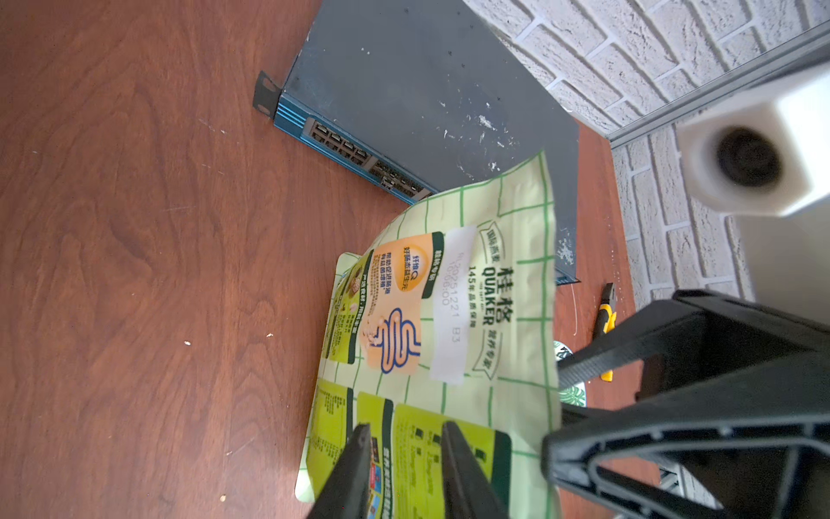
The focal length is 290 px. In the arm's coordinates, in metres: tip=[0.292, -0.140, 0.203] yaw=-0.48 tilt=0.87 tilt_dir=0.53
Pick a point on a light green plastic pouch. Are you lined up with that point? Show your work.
Light green plastic pouch: at (472, 315)
Going straight down, the gripper lands at: (290, 377)
Offset right in the picture ≈ 0.041 m
Offset up in the picture ≈ 0.038 m
Picture right, in the arm's axes = (cos(yaw), sin(yaw)) = (cos(-0.48), sin(-0.48)) = (0.887, -0.462)
Picture up, in the arm's axes = (-sin(yaw), cos(yaw)) = (0.462, 0.887)
Move = offset right · picture right + offset up · picture up = 0.041 · (0.887, -0.462) + 0.038 · (0.462, 0.887) = (0.054, 0.015) m
Target = tip + move = (0.292, -0.140) + (0.054, 0.015) = (0.346, -0.125) m
Length of the move = √(0.054² + 0.015²) = 0.056 m
Lined up (within 0.02 m)? 0.056 ≥ 0.02, so no
